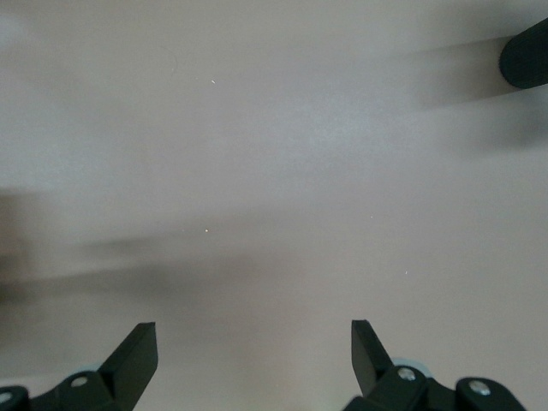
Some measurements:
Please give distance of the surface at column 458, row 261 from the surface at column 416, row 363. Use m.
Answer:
0.221
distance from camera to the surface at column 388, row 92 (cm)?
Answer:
59.4
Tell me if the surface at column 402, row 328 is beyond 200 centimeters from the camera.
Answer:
No.
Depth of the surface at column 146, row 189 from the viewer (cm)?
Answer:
62.8
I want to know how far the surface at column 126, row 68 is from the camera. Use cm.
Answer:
60.1
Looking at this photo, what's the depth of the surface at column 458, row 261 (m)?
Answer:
0.630
